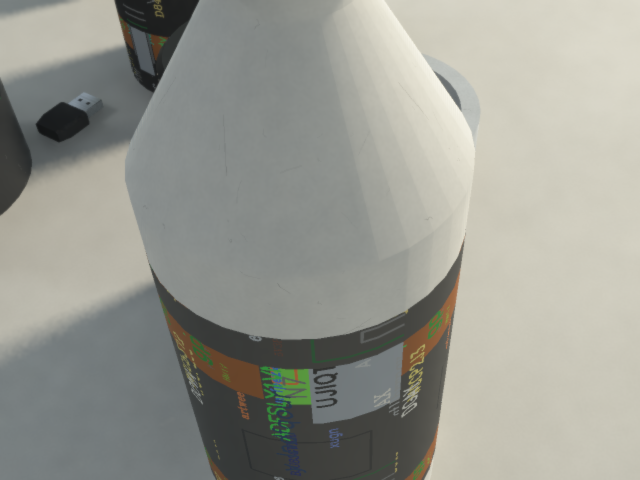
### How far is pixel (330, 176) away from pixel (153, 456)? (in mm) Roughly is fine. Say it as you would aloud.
One hundred fifty-one millimetres.

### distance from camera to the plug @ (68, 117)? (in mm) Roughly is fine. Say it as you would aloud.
Three hundred fifty-three millimetres.

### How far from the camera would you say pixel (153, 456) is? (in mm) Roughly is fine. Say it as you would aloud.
Two hundred forty-two millimetres.

